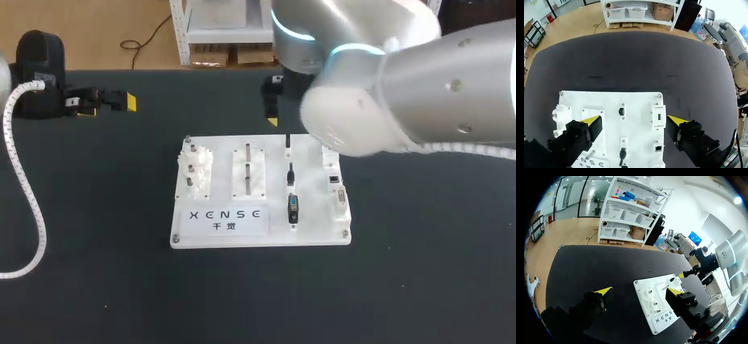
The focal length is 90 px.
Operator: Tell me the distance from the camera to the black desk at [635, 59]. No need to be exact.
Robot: 0.25m.
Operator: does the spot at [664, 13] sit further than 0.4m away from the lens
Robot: Yes.
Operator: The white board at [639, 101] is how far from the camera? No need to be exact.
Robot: 0.20m.
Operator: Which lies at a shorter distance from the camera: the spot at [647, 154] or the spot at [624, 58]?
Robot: The spot at [647, 154].
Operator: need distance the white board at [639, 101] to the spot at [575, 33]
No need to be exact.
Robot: 1.78m.
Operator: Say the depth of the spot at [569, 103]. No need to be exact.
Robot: 0.19m.
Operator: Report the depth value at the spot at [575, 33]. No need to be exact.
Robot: 1.18m.
